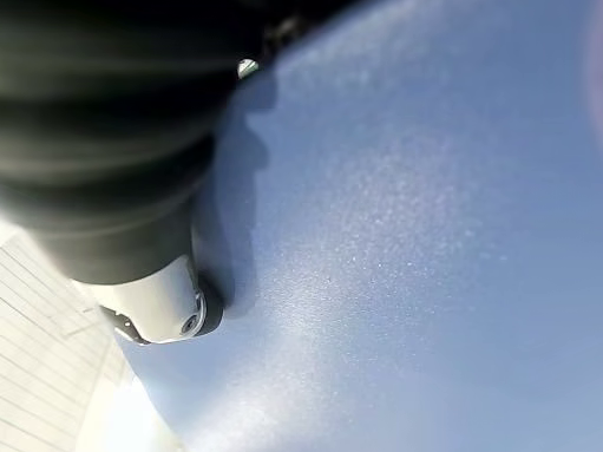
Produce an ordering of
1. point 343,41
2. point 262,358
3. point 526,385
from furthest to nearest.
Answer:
point 262,358 → point 526,385 → point 343,41

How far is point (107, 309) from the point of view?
9.1 centimetres

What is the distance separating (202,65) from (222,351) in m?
0.096

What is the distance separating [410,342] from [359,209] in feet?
0.138

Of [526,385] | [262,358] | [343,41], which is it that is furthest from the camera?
[262,358]

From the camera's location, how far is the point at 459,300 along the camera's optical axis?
89 mm

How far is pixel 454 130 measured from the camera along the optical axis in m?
0.071

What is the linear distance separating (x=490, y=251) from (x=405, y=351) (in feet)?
0.124

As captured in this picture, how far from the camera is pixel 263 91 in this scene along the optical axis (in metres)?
0.078

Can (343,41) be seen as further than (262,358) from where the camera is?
No

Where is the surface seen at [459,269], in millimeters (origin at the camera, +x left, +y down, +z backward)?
(-35, 10, -85)

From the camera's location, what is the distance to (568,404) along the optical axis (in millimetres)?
93

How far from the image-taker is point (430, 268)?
87mm

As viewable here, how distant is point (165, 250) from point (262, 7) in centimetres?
5.4

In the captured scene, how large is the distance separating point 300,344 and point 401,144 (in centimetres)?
6.8

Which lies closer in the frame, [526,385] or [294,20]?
[294,20]

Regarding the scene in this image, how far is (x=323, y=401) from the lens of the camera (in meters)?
0.124

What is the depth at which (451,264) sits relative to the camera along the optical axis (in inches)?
3.35

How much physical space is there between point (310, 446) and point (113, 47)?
0.475ft

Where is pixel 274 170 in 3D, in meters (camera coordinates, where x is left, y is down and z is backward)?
(0.006, -0.013, -0.086)

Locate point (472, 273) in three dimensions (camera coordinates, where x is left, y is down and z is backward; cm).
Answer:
(-3.8, 1.1, -8.5)

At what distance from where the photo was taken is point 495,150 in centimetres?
7.1

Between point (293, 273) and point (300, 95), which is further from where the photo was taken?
point (293, 273)
